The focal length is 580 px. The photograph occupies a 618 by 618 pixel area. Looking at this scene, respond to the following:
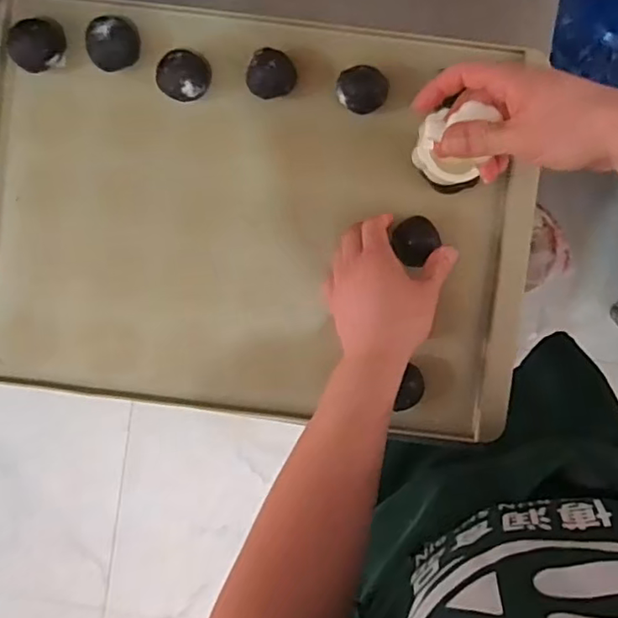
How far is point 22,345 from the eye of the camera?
0.633 metres

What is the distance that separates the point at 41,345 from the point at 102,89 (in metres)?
0.260

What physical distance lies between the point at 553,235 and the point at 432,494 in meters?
0.737

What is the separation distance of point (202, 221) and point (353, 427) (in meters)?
0.271

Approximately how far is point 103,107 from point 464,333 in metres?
0.415

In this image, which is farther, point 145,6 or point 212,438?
point 212,438

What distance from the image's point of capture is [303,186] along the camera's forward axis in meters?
0.586

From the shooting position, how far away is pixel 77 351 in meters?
0.616

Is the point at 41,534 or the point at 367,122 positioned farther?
the point at 41,534

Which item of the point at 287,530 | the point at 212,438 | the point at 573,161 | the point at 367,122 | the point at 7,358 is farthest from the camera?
the point at 212,438

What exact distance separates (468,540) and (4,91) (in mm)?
578

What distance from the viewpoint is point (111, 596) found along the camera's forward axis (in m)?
1.636

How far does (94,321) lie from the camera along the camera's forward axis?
60.4cm

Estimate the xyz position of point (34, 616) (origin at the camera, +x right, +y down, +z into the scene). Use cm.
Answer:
(-69.0, 77.7, 168.6)

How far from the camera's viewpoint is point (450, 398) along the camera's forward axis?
0.584 metres

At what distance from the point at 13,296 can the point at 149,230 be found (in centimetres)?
16.1

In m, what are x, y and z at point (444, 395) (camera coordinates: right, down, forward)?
(0.138, 0.086, 0.583)

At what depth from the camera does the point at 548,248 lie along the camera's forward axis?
110.2 cm

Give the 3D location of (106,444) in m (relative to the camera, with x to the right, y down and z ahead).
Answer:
(-0.464, 0.309, 1.475)

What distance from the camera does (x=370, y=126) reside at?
0.558 metres

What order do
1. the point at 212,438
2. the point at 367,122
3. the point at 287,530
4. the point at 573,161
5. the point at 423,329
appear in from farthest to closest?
the point at 212,438 → the point at 367,122 → the point at 423,329 → the point at 287,530 → the point at 573,161

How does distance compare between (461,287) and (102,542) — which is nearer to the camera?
(461,287)

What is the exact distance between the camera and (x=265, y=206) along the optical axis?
0.589 metres
